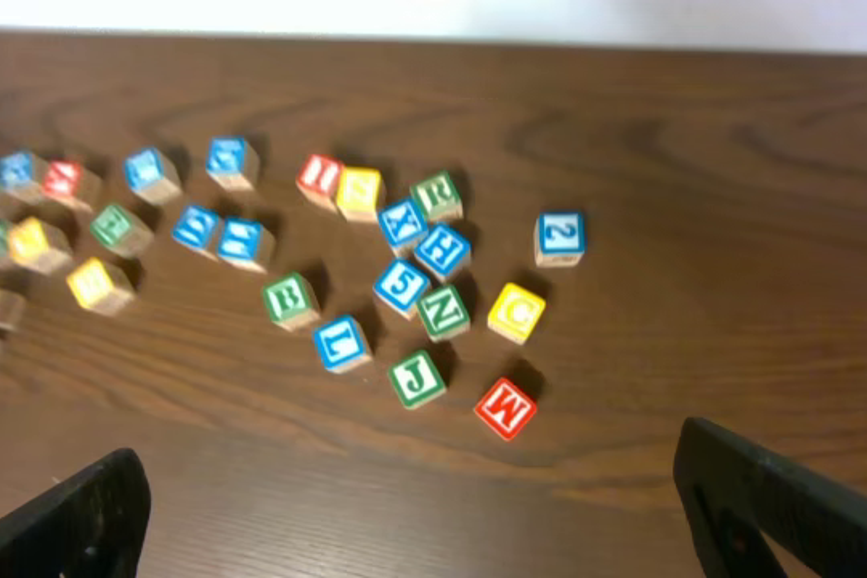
Which is the shorter reach from the fingertips, the blue block at pixel (x=196, y=225) or the wooden block at pixel (x=517, y=310)?

the wooden block

Checking alignment with the yellow block at pixel (x=89, y=281): does the arm go left or right?

left

Along the direction of approach, how far does the yellow block at pixel (x=89, y=281) lie ahead of the tips?

~30.4 cm

